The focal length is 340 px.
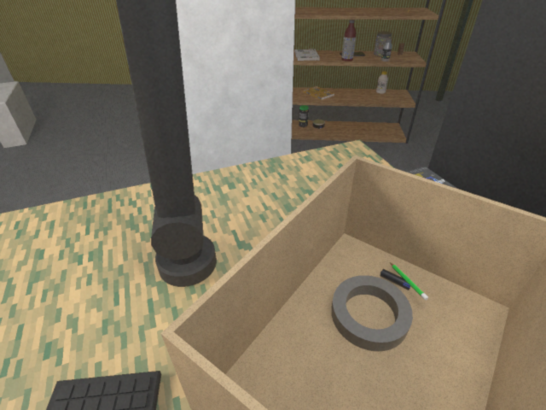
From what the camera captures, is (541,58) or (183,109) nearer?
(183,109)

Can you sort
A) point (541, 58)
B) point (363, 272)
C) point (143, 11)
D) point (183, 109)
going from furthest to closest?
point (541, 58) → point (363, 272) → point (183, 109) → point (143, 11)

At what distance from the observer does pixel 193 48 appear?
3.570 feet

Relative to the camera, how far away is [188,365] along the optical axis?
31.1 cm

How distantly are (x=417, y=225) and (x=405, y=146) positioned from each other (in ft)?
5.84

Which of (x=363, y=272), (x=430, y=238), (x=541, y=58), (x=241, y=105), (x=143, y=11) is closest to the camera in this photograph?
(x=143, y=11)

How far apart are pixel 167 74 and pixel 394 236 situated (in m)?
0.44

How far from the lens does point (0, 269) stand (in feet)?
1.96

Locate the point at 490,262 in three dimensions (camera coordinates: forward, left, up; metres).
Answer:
(0.504, -0.324, -0.086)

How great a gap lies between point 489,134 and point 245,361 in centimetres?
87.9

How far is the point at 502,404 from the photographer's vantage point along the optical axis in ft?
1.19

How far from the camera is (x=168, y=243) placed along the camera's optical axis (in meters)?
0.51

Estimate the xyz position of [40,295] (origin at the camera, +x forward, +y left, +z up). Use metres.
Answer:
(0.552, 0.380, -0.149)

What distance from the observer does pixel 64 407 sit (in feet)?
1.33

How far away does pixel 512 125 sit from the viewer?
857 millimetres

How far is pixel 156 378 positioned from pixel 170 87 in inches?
14.22

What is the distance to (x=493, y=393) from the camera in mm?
408

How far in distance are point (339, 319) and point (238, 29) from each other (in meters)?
0.99

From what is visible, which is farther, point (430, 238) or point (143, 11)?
point (430, 238)

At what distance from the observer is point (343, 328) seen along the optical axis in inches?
18.83

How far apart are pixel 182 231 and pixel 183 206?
0.122ft

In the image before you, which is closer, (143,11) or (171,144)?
(143,11)

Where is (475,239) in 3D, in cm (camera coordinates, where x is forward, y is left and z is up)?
(49.9, -30.0, -5.1)
